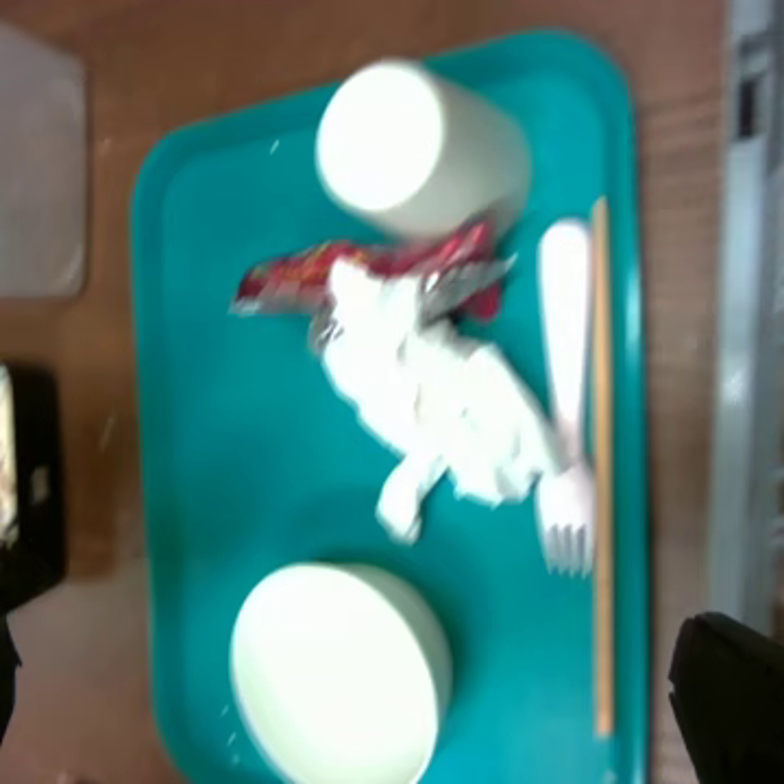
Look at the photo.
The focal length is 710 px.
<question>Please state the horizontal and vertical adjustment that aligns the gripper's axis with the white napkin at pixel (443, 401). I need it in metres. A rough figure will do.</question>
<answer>0.04 m to the right and 0.07 m down</answer>
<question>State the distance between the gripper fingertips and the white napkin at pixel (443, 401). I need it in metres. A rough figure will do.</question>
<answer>0.24 m</answer>
